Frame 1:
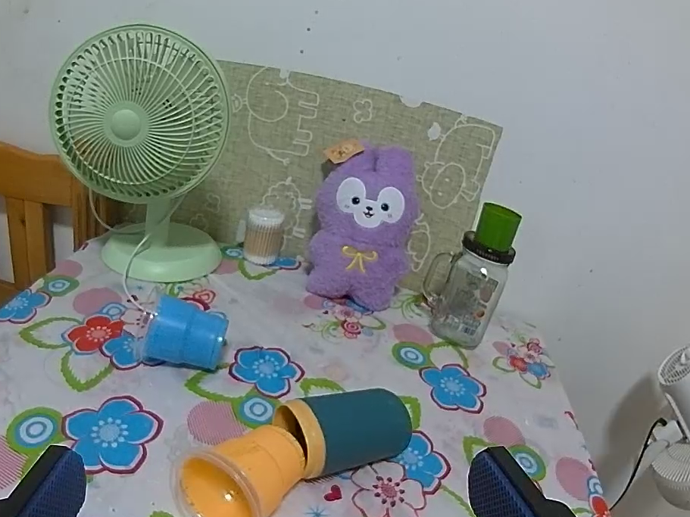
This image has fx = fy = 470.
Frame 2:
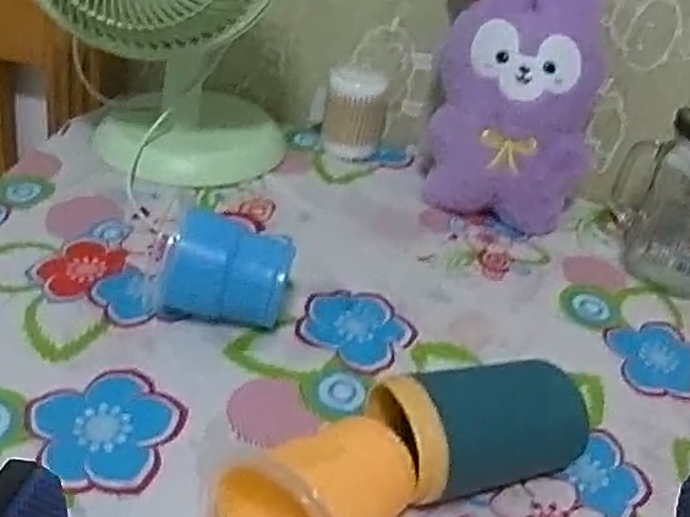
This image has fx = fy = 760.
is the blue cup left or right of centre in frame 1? left
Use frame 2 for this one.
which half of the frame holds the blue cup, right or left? left
